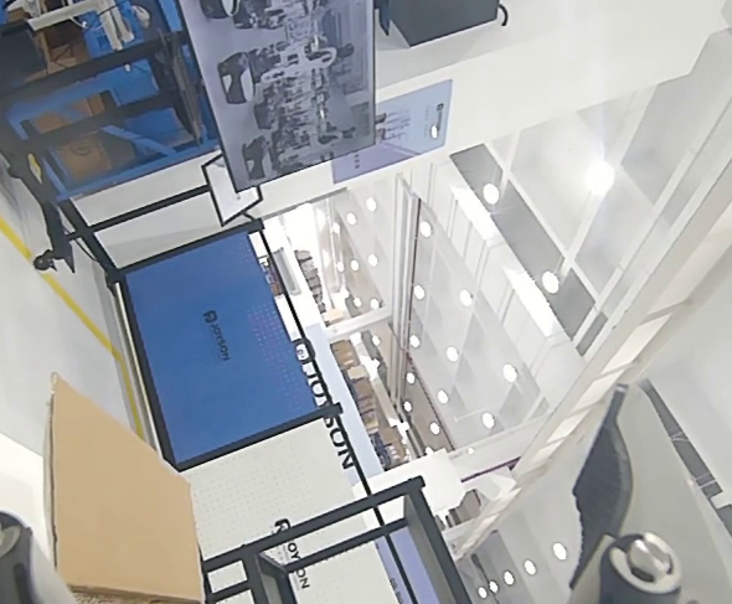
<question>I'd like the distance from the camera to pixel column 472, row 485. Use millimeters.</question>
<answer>6384 millimeters</answer>
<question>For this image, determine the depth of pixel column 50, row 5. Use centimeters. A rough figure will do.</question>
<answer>275 centimeters</answer>
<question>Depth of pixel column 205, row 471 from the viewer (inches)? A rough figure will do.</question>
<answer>131 inches</answer>
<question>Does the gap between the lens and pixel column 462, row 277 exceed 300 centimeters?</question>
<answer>Yes</answer>
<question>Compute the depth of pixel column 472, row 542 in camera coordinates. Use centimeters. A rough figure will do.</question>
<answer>648 centimeters</answer>
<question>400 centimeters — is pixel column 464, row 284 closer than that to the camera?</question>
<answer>No</answer>
